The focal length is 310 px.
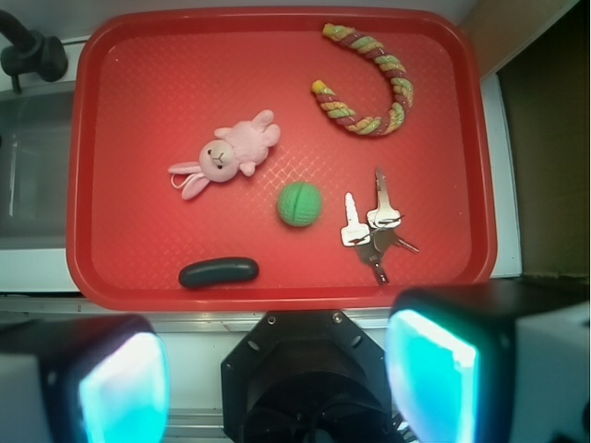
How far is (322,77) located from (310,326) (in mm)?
243

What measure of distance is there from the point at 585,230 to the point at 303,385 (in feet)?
0.85

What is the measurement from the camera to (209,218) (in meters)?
0.29

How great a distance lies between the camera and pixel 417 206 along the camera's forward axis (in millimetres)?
296

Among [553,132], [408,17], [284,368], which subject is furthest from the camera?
[408,17]

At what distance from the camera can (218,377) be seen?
0.28 meters

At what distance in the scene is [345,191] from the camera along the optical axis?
297 millimetres

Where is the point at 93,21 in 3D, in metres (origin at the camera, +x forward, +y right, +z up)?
(0.298, -0.198, 0.217)

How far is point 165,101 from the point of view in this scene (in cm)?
30.2

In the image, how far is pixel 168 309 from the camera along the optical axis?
27.6 cm

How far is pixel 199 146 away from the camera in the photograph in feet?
0.98

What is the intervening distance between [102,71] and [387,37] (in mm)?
302

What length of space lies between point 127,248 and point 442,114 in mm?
342

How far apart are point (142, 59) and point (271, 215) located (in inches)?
8.34

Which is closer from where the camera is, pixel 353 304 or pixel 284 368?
pixel 284 368

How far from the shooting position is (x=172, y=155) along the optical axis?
297mm

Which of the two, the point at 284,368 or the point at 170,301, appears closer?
the point at 284,368

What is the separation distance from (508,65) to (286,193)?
0.28m

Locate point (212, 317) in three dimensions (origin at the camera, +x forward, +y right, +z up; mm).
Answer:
(287, -64, -86)

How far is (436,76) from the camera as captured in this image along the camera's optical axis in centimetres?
30.7

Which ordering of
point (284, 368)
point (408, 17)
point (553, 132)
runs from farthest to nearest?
point (408, 17) > point (553, 132) > point (284, 368)

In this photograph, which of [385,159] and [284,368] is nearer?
[284,368]

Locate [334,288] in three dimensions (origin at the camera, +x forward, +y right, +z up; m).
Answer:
(0.286, 0.051, -0.059)
